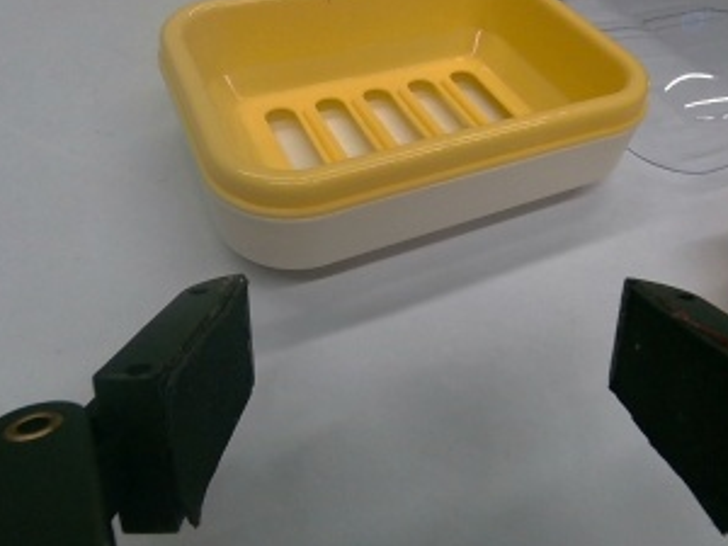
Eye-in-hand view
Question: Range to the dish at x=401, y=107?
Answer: About 18.1 cm

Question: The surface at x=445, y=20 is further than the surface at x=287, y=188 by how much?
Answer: About 7.7 cm

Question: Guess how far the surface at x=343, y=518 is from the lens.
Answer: About 10.8 cm

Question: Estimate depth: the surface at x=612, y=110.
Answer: About 14.1 cm

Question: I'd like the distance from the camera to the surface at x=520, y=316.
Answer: About 14.0 cm

